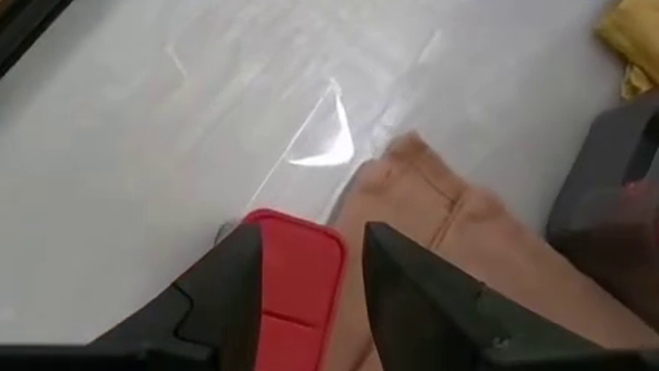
Prompt: quick check: the surface at (168, 45) or the tin @ (292, 297) closer to cam?
Response: The tin @ (292, 297)

Prompt: closest to cam between the surface at (650, 268) and the surface at (22, 283)?
Response: The surface at (22, 283)

Prompt: Can you tell me which is farther away, the surface at (320, 166) or the surface at (463, 3)?
Response: The surface at (463, 3)

Prompt: What distance is the surface at (118, 108) from the camera at (centimeters)?
Response: 26.6 cm

Prompt: Tell me the distance from the viewpoint to the surface at (67, 305). Report lengths in centimeters.
Response: 24.7 cm

